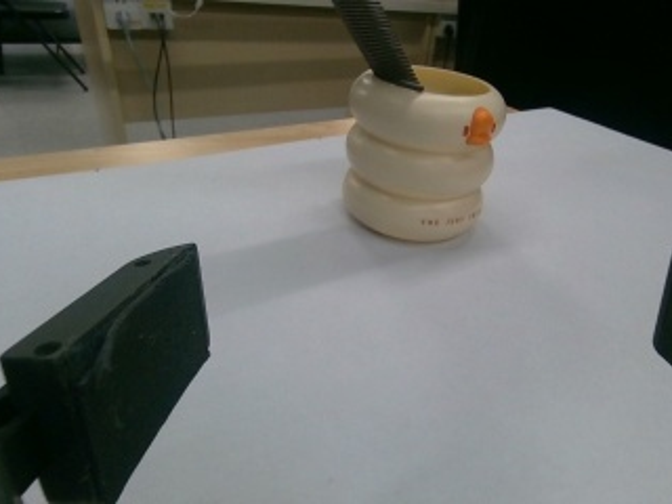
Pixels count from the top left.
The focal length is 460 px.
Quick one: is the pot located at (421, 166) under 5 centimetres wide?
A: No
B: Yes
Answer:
A
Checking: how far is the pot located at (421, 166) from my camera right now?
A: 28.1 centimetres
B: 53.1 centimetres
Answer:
A
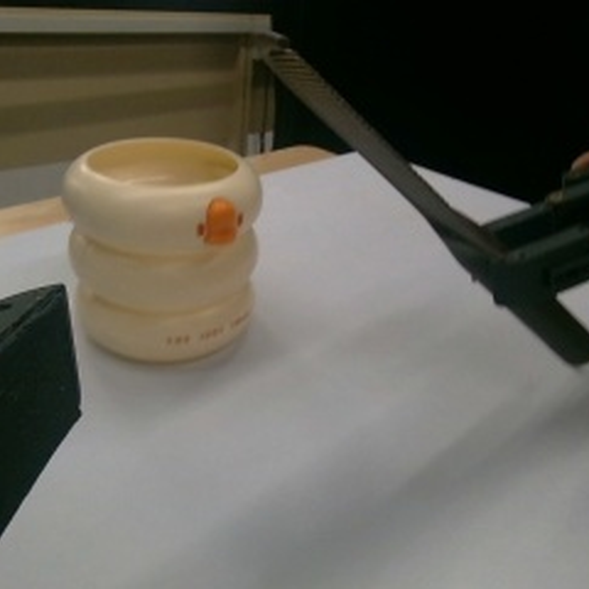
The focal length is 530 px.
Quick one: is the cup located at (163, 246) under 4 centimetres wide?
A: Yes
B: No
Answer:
B
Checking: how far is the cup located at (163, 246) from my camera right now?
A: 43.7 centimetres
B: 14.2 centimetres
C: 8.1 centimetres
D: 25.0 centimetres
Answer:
D
